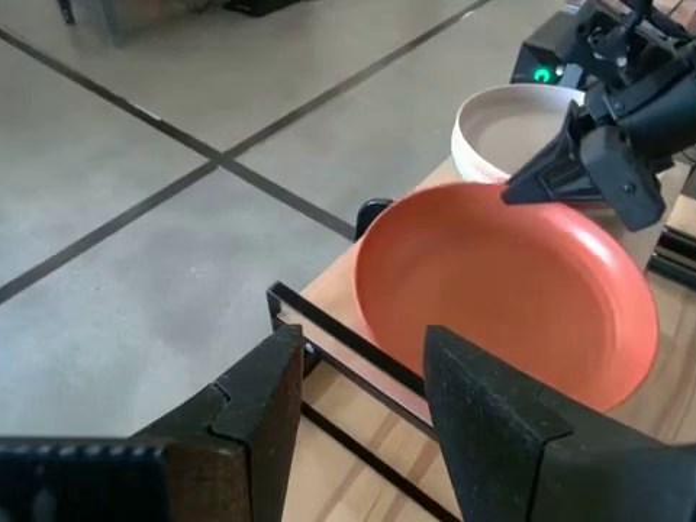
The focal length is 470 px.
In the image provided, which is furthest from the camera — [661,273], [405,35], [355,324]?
[405,35]

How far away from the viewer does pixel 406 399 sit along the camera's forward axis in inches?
11.64

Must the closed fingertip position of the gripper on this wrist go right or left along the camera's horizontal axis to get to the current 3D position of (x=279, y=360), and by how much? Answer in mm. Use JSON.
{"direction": "left", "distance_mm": 17}

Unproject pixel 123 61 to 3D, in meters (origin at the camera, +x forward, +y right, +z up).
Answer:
(2.890, -1.414, 1.259)

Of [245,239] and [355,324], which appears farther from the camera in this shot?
[245,239]

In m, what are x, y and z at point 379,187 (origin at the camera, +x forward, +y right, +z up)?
(2.139, 0.139, 0.331)

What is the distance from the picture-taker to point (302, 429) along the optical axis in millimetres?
431

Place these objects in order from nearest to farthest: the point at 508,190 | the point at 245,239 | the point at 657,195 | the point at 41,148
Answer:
1. the point at 657,195
2. the point at 508,190
3. the point at 245,239
4. the point at 41,148

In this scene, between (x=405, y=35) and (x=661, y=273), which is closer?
(x=661, y=273)

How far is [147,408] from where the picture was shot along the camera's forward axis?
1.343 m

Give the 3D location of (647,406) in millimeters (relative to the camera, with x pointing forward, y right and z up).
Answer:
(465, 291, -142)

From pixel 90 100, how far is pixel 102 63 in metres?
0.468

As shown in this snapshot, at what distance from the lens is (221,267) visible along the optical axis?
5.734ft

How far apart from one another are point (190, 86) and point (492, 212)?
107.72 inches

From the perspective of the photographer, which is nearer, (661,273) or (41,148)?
(661,273)

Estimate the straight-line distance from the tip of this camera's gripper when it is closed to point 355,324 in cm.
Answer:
22.6

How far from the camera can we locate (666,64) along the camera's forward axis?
284mm

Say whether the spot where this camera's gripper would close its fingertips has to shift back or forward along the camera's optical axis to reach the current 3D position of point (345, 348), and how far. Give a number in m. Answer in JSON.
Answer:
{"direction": "forward", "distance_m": 0.209}

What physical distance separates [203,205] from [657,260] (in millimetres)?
1741

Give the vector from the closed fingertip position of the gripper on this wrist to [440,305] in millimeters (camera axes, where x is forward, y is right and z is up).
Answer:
(240, 63, -13)

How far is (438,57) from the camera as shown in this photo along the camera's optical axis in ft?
10.231

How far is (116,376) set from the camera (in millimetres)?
1409

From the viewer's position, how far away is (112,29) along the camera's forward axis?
3.012 metres

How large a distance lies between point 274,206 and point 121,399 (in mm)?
985

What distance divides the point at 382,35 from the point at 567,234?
10.979ft

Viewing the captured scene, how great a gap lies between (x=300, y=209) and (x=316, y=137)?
58.2 cm

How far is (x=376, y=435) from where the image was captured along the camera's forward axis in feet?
1.416
